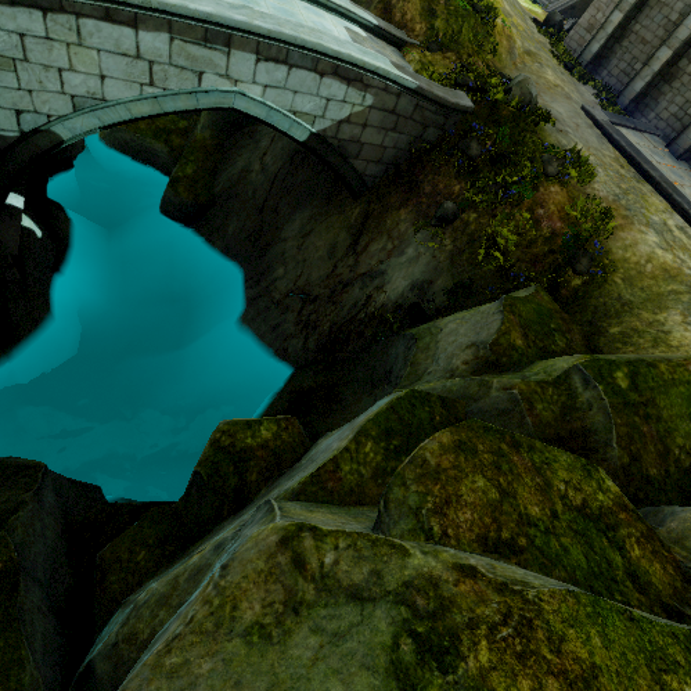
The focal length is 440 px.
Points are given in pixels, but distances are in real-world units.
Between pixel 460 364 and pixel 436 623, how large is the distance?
5.97 meters

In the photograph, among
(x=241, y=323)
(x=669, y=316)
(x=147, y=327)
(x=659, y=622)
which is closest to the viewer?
(x=659, y=622)

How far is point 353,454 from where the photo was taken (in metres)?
6.07

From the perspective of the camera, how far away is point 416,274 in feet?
39.1

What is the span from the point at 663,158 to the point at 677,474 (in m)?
13.2

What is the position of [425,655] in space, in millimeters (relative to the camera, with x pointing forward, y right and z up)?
(2568, 467, -1752)

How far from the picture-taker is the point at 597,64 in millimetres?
17712

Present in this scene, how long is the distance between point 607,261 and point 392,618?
406 inches

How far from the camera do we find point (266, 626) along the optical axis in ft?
10.1

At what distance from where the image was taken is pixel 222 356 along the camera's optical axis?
1470 centimetres

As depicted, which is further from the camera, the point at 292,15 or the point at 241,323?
the point at 241,323

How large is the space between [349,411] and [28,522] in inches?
269

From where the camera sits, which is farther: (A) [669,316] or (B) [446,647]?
(A) [669,316]

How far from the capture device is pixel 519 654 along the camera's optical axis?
100 inches

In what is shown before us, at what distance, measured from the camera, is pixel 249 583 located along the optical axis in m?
3.36

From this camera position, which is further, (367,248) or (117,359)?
(117,359)

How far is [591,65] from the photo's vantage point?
1771 cm

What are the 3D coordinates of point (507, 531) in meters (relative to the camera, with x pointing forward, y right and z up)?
(4.15, 1.54, -1.74)

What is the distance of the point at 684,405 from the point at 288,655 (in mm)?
6669

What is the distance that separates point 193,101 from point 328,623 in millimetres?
10065

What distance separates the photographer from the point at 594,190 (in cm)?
1122

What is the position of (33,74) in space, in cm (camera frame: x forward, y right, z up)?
(841, -569, 502)

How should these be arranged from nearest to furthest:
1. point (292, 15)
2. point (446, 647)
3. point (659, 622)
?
point (446, 647)
point (659, 622)
point (292, 15)
